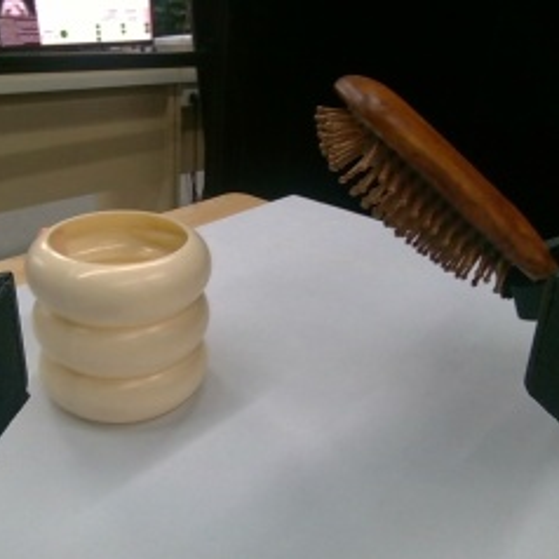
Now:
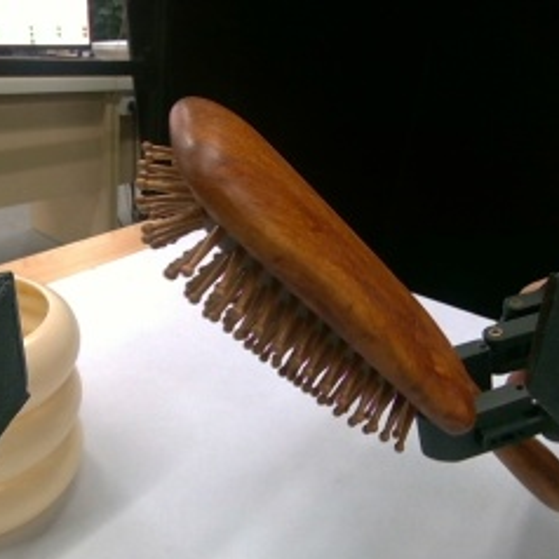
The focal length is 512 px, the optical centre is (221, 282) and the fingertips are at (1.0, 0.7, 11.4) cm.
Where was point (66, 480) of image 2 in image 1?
[196, 383]
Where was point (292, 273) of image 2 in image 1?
[424, 163]
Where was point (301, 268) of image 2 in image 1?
[430, 160]
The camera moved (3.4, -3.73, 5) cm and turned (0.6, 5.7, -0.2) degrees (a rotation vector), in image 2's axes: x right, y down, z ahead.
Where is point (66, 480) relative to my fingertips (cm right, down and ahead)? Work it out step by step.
Match in image 1: (196, 383)
Lens distortion: small
Without the rotation = (196, 383) rotated by (-0.6, -5.7, 0.2) degrees = (144, 389)
Disparity in y = 389 − 480 = -91 px
Pixels from centre = 389 − 282 = 107 px
Depth = (focal length × move down − pixels from centre × move ahead) / disparity = (512 × (-3.73) − 107 × 5) / (-91) = (-1909.76 − 535) / (-91) = -2444.76 / (-91) = 26.9 cm
Right of the camera = (x − centre x) × depth / focal length = (66 − 221) × 26.9 / 512 = -8.1 cm
Down from the camera = (y − centre y) × depth / focal length = (480 − 282) × 26.9 / 512 = 10.4 cm
Offset = (right, down, depth) − fingertips = (-8.1, 10.4, 26.9) − (1.0, 0.7, 11.4) = (-9.1, 9.7, 15.5) cm
Is that point where the fingertips would close? no
